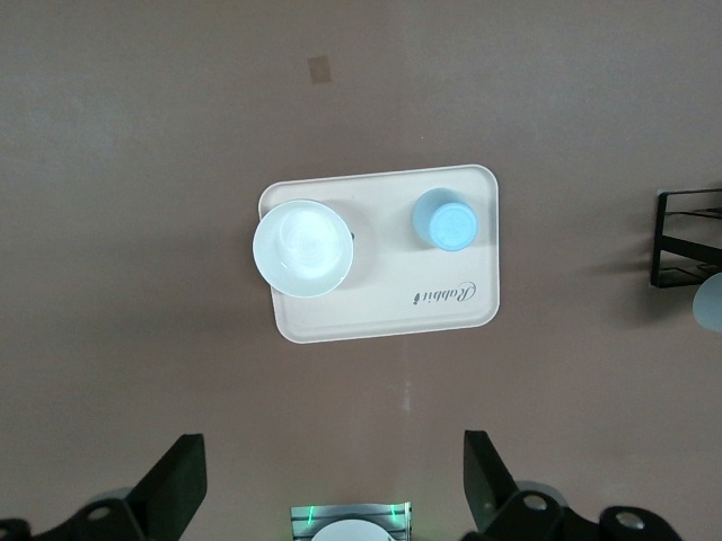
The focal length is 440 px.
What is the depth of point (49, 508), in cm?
67.6
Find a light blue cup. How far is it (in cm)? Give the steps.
Position in the image: (445, 222)
Opposite edges: (433, 244), (458, 194)
Span in pixels = sqrt((458 - 433)^2 + (244 - 194)^2) = 56 px
Real span: about 6.6 cm
Distance = focal length * real span / span in pixels = 440 * 6.6 / 56 = 51.9 cm
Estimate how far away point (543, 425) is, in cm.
66.1
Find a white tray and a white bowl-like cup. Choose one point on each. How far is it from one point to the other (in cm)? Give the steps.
White tray: at (404, 286), depth: about 59.7 cm
White bowl-like cup: at (301, 239), depth: about 55.9 cm
Gap across the image: about 14.8 cm
Depth gap = 59.7 - 55.9 = 3.8 cm
Distance = sqrt(gap across the image^2 + depth gap^2) = sqrt(14.8^2 + 3.8^2) = 15.3 cm
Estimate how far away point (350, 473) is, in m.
0.675
